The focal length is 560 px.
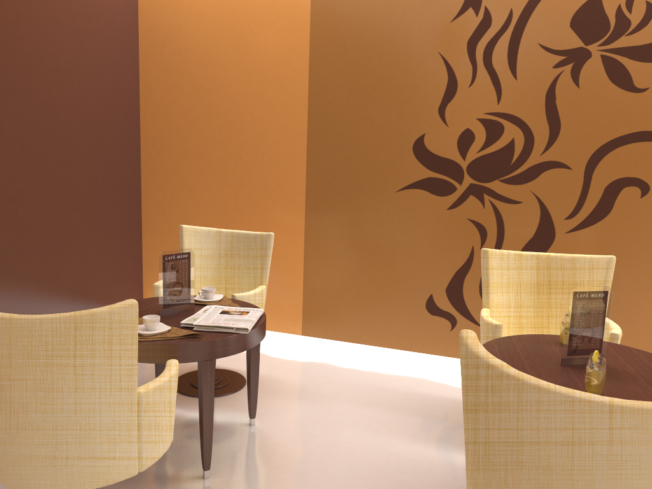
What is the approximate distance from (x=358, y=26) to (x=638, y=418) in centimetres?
341

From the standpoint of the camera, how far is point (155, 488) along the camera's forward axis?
2.56 metres

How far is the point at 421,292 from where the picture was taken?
13.5 ft

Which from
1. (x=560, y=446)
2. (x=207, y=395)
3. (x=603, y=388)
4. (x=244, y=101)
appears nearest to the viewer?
(x=560, y=446)

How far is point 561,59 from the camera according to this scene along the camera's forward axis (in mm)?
3603

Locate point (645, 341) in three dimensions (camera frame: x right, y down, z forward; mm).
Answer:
(2068, 628, 3650)

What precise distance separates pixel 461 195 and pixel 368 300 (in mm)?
1047

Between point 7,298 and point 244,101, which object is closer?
point 7,298

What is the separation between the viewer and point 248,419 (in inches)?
128

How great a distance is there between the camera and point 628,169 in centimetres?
355

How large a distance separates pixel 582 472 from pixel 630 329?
2.73 meters

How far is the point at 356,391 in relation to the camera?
369cm

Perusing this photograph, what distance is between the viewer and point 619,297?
367cm

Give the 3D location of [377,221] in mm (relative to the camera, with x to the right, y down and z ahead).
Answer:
(378, -167, 4160)

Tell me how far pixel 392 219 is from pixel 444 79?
40.8 inches

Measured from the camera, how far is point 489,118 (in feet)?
12.5

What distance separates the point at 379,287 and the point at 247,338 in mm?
1728

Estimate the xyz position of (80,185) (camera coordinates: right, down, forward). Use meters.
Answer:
(-1.81, -0.44, 4.17)

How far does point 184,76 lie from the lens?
14.9 feet

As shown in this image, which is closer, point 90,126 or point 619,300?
point 619,300

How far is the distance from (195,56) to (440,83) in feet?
6.45

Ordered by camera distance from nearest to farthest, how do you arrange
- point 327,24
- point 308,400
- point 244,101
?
point 308,400, point 327,24, point 244,101

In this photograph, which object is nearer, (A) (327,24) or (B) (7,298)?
(B) (7,298)
